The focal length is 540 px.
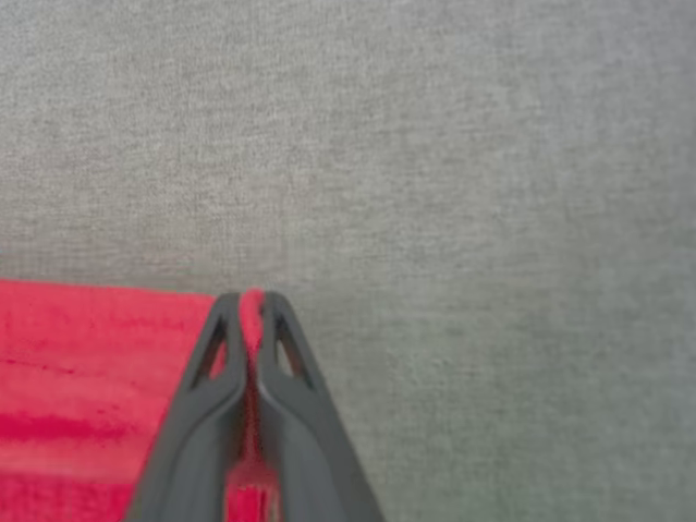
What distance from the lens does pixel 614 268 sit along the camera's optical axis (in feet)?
0.482

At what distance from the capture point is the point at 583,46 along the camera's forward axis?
0.540 ft

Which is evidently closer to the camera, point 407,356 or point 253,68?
point 407,356

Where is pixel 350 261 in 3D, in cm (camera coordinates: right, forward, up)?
(0.0, 15.3, 0.0)

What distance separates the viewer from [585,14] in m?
0.167

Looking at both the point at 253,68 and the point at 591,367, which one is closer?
the point at 591,367

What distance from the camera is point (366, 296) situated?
0.491 feet

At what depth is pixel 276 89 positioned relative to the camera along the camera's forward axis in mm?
171

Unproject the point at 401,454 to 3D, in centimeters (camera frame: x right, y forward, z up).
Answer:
(1.3, 13.9, -5.0)

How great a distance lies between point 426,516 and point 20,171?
17.2 cm

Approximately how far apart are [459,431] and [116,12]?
0.187m

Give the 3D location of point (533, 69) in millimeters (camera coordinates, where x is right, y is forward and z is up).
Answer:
(51, 164, 54)

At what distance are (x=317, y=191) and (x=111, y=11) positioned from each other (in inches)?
4.51

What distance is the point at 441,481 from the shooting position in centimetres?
13.7

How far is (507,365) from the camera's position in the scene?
5.62 inches

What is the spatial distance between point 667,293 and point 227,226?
0.116m

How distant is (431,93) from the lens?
0.539ft

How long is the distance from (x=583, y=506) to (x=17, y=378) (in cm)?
16.2

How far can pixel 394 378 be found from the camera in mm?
144

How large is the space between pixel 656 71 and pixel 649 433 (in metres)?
0.095
